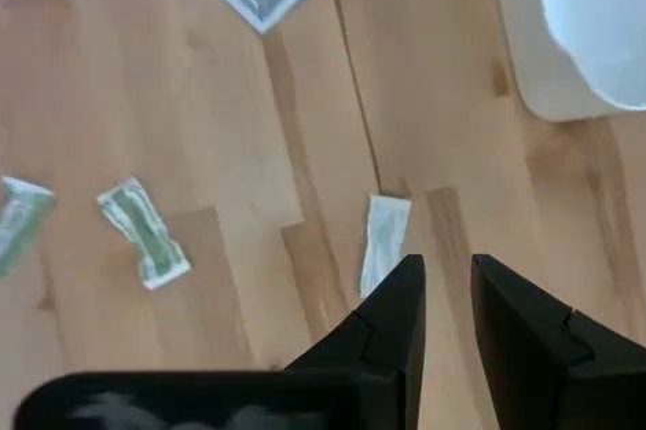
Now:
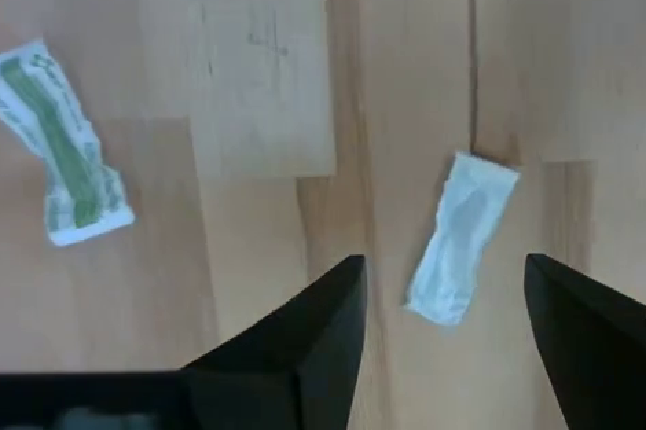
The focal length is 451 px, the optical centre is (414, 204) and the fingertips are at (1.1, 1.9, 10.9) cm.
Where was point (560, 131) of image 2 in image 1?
[430, 171]
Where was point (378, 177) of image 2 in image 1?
[328, 218]
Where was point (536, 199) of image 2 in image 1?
[426, 214]
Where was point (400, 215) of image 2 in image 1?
[345, 238]
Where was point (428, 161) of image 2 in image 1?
[355, 203]
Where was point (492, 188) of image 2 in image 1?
[397, 212]
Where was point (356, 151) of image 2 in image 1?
[313, 206]
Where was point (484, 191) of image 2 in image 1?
[393, 214]
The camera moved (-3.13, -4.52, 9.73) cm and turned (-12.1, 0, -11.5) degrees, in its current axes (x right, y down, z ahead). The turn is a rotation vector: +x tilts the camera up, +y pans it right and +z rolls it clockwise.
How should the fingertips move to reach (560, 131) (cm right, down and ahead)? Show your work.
In image 1: (430, 171)
Lens distortion: small
Without the rotation = (430, 171) rotated by (12.1, 0, 11.5) degrees = (447, 77)
Parallax in x = 447 - 560 = -113 px
Pixels from centre = 447 - 414 = 33 px
Depth = (focal length * move right - pixels from centre * move ahead) / parallax = (451 * (-3.13) - 33 * 9.73) / (-113) = (-1411.63 - 321.09) / (-113) = -1732.72 / (-113) = 15.3 cm
Right of the camera = (x - centre x) * depth / focal length = (560 - 414) * 15.3 / 451 = 5.0 cm
Down from the camera = (y - centre y) * depth / focal length = (131 - 204) * 15.3 / 451 = -2.5 cm
From the fingertips = (right, down, depth) - fingertips = (5.0, -2.5, 15.3) - (1.1, 1.9, 10.9) = (3.9, -4.4, 4.4) cm
Between the fingers? no
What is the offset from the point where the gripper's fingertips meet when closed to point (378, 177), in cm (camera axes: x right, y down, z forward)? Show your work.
In image 1: (328, 218)
Lens distortion: small
Without the rotation = (328, 218) rotated by (12.1, 0, 11.5) degrees = (335, 105)
Parallax in y = 105 - 177 = -72 px
Pixels from centre = 105 - 204 = -99 px
Depth = (focal length * move down - pixels from centre * move ahead) / parallax = (451 * (-4.52) - (-99) * 9.73) / (-72) = (-2038.52 - (-963.27)) / (-72) = -1075.25 / (-72) = 14.9 cm
Right of the camera = (x - centre x) * depth / focal length = (378 - 414) * 14.9 / 451 = -1.2 cm
Down from the camera = (y - centre y) * depth / focal length = (177 - 204) * 14.9 / 451 = -0.9 cm
From the fingertips = (right, down, depth) - fingertips = (-1.2, -0.9, 14.9) - (1.1, 1.9, 10.9) = (-2.3, -2.8, 4.0) cm
Between the fingers? no
